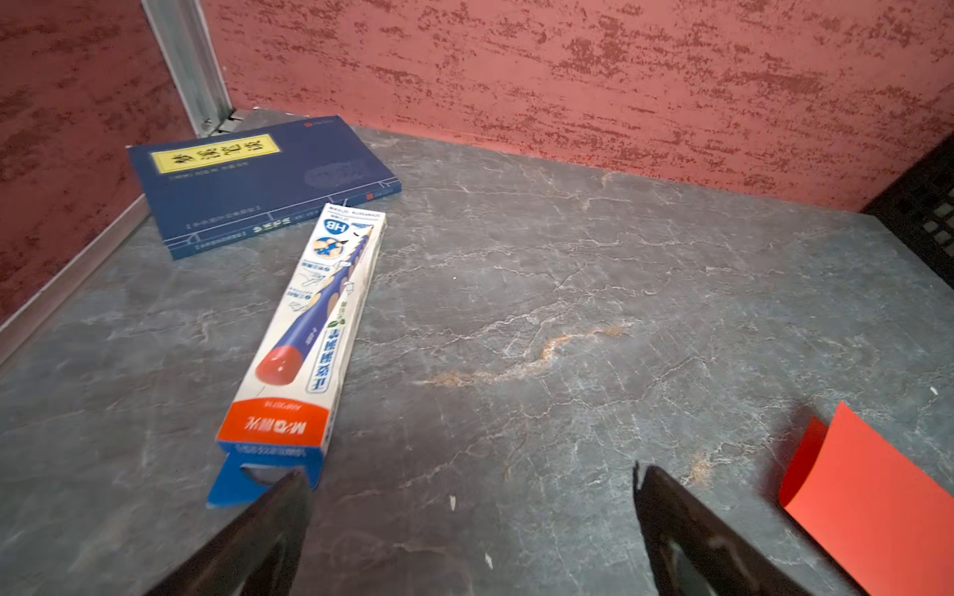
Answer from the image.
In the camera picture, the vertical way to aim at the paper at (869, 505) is down.
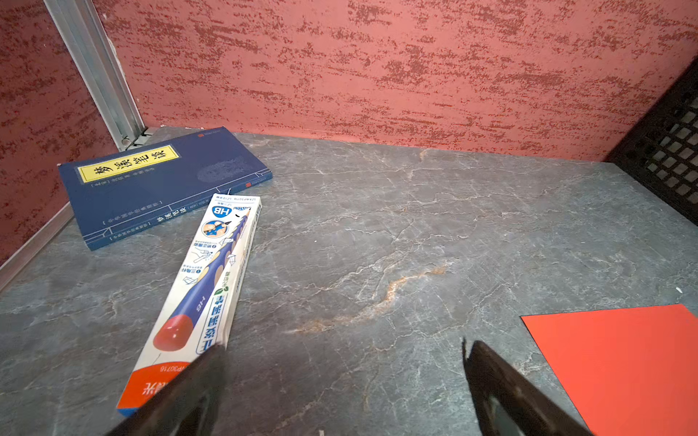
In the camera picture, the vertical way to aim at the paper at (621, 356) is down.
